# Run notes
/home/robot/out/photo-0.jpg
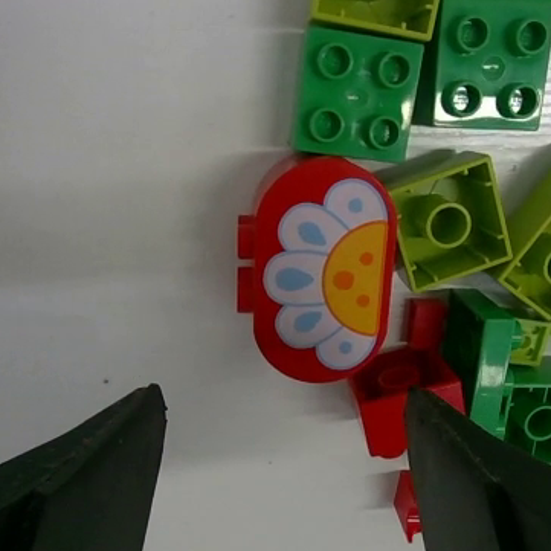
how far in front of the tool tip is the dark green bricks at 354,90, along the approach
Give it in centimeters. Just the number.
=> 6.8
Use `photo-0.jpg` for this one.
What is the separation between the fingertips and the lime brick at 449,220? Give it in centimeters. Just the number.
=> 7.5
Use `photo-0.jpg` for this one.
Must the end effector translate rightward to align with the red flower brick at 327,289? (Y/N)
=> Y.
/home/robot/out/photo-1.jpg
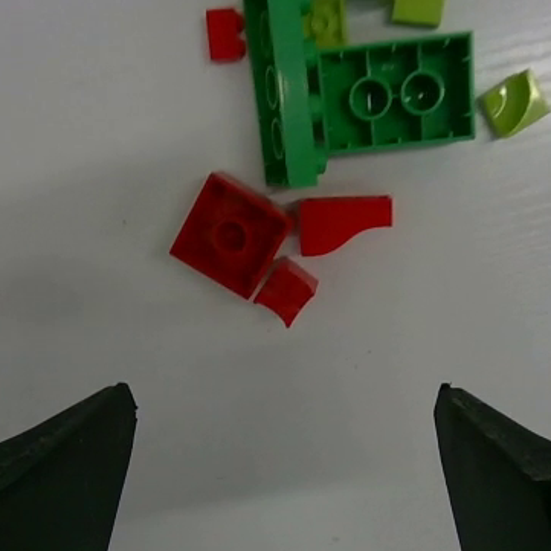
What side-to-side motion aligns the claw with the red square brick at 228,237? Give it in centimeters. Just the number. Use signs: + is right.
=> -2.1
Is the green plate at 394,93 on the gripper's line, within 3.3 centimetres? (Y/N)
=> N.
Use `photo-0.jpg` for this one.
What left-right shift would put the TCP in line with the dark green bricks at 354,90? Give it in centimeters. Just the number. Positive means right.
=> +1.9
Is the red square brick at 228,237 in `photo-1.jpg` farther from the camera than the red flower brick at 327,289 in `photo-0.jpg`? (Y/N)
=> Y.
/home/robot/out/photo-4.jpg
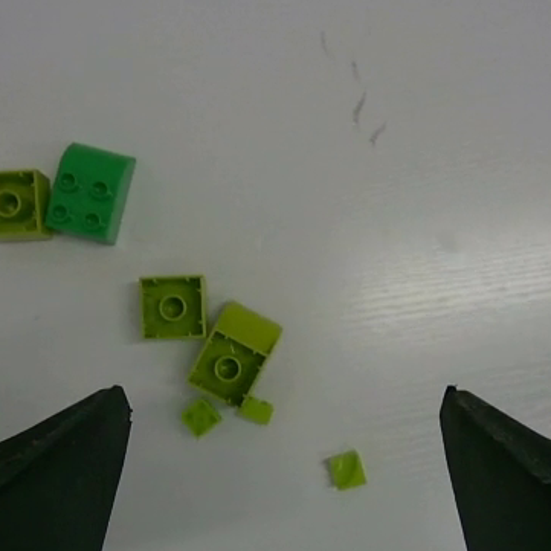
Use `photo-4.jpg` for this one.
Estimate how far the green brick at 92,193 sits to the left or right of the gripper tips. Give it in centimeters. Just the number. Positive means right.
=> -9.8
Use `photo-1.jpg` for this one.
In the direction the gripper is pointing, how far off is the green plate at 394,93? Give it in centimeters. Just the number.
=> 9.5
